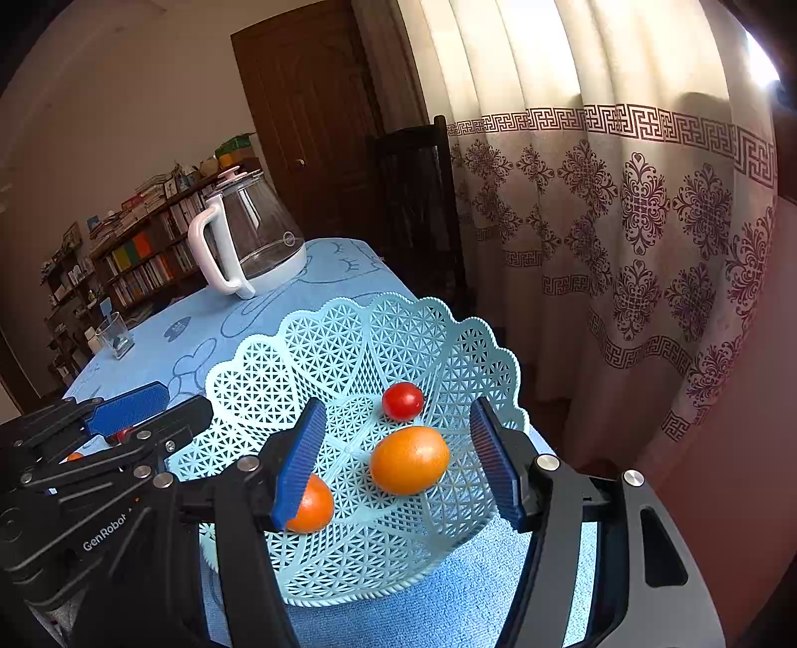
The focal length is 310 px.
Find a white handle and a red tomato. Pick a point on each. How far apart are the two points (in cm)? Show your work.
White handle: pixel (224, 241), depth ≈ 39.1 cm
Red tomato: pixel (402, 402), depth ≈ 19.4 cm
Difference across the image ≈ 31.1 cm
Depth difference = 39.1 − 19.4 = 19.7 cm
Total distance = √(difference across the image² + depth difference²) = √(31.1² + 19.7²) = 36.8 cm
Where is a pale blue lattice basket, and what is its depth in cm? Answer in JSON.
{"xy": [299, 359], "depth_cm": 24.3}
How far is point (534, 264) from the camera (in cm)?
79.7
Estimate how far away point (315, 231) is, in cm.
198.0
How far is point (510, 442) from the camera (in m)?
0.09
